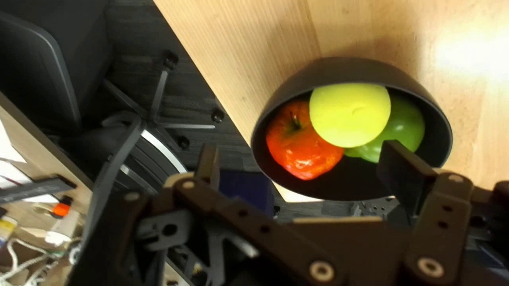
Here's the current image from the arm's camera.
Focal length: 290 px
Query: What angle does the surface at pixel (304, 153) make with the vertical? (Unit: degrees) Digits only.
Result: 57
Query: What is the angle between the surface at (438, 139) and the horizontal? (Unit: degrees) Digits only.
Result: 71
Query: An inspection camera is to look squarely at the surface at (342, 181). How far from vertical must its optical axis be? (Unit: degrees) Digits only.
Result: 57
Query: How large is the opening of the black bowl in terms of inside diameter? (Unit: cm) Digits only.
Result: 16.7
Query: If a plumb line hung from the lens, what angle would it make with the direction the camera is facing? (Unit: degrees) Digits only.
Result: 52
